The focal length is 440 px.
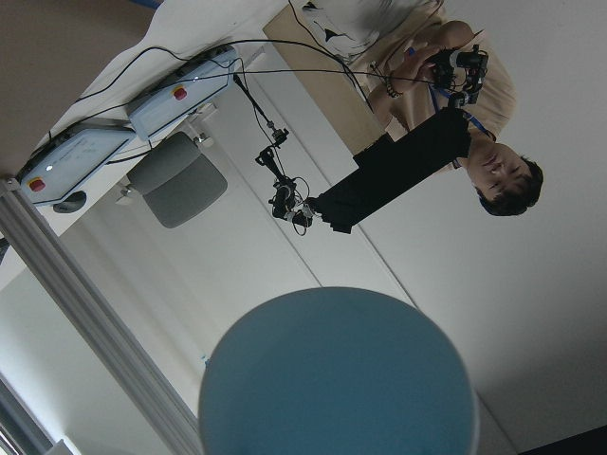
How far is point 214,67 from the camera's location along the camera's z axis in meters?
1.039

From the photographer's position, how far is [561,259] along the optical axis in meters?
2.266

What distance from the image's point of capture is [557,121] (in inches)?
83.09

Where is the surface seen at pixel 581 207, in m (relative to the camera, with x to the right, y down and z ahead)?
(1.379, -0.110, 2.174)

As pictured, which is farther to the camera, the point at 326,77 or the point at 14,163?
the point at 326,77

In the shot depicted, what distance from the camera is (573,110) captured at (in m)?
2.079

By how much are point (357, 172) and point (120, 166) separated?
2.368 ft

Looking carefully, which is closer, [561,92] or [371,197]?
[371,197]

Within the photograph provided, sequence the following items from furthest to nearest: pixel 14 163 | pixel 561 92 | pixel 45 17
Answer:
pixel 561 92
pixel 14 163
pixel 45 17

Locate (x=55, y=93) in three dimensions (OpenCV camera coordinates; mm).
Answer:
(-321, -176, 568)

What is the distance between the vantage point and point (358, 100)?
1.106 meters

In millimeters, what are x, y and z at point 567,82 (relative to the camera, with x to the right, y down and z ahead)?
(1240, -687, 2057)

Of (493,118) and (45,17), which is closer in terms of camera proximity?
(45,17)

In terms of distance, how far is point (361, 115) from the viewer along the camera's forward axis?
43.80 inches

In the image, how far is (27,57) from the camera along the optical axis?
473 millimetres

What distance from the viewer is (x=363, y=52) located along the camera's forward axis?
1529mm

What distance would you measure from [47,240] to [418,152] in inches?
32.63

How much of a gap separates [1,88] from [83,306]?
337 mm

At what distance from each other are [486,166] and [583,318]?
1372 millimetres

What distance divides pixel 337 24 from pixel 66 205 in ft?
3.155

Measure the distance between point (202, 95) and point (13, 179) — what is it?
580 millimetres

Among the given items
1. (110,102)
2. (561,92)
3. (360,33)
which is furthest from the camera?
(561,92)

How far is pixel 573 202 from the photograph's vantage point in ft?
7.153
